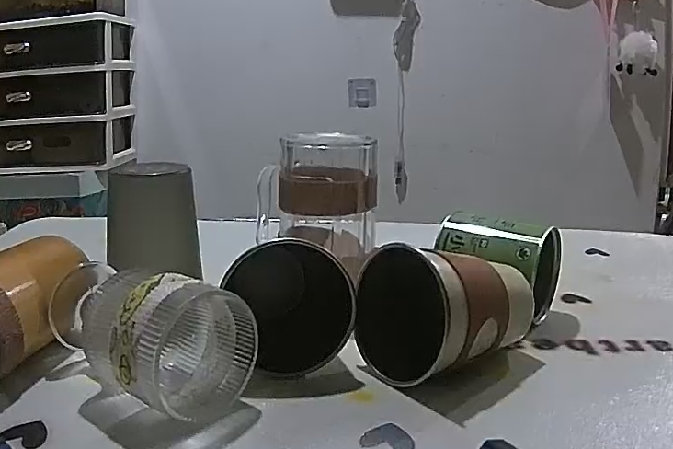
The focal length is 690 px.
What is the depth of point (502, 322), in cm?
39.8
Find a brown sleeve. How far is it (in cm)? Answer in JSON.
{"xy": [481, 299], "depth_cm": 38.2}
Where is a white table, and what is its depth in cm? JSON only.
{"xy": [659, 421], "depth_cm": 33.5}
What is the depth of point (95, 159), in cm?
121.3
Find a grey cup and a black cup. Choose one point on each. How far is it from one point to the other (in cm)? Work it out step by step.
Grey cup: at (151, 220), depth ≈ 46.9 cm
Black cup: at (292, 309), depth ≈ 41.8 cm
Offset across the image ≈ 11.1 cm
Depth offset = 46.9 − 41.8 = 5.1 cm
Total distance = √(offset across the image² + depth offset²) = √(11.1² + 5.1²) = 12.2 cm
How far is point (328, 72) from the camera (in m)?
1.316
